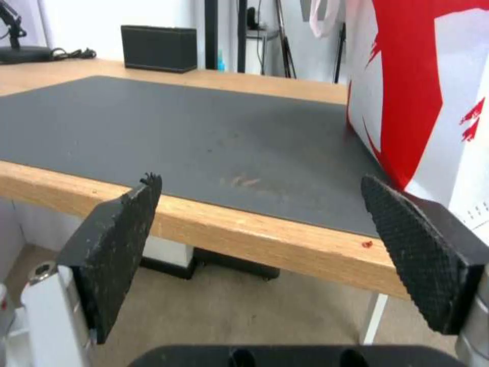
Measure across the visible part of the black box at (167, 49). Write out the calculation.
True size ~ 22.5 cm
Endpoints: (123, 47), (196, 51)
Apparent size = sqrt((196 - 123)**2 + (51 - 47)**2) = 73 px
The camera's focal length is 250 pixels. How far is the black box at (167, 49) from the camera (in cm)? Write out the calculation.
Distance from the camera = focal length * true size / apparent size = 250 * 22.5 / 73 = 77.1 cm
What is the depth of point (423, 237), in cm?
8.6
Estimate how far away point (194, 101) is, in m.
0.51
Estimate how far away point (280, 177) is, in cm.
28.7
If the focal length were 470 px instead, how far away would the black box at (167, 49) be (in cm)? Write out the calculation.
Distance from the camera = focal length * true size / apparent size = 470 * 22.5 / 73 = 144.9 cm
